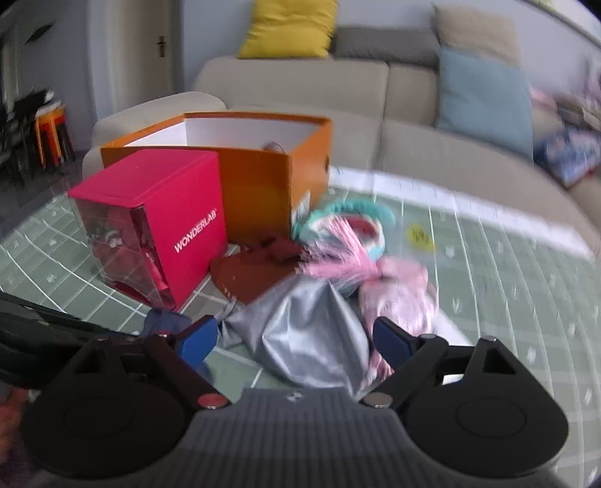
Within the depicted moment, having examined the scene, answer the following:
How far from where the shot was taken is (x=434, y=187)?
483mm

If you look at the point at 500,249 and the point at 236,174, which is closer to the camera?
the point at 236,174

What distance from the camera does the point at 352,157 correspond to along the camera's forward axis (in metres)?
0.61

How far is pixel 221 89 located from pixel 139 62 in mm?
1675

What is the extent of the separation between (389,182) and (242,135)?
0.901 feet

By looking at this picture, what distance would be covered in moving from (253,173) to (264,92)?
1070mm

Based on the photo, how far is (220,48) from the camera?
1224 mm

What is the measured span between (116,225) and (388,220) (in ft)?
0.96

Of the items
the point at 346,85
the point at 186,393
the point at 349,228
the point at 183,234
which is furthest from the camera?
the point at 346,85

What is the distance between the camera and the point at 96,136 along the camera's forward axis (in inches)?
31.08

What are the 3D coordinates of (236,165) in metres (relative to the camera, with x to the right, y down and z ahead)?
(-0.057, -0.085, 0.258)

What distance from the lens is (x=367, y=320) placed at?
199 mm

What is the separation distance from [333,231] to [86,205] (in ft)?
0.75

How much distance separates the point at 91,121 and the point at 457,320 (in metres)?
2.70

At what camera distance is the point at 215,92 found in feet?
3.84

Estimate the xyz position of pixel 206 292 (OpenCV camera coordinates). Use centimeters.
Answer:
(-8.7, 3.7, 26.4)

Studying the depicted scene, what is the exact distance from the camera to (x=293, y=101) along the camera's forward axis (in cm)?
108.5

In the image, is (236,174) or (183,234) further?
(236,174)

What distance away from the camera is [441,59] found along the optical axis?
822mm

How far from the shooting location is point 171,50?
2.14 m

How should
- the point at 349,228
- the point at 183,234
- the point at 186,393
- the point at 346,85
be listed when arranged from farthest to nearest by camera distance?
the point at 346,85 → the point at 349,228 → the point at 183,234 → the point at 186,393

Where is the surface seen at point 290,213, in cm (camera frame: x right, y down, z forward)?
(-0.6, -4.1, 28.0)

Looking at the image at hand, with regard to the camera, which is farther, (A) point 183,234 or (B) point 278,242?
(B) point 278,242
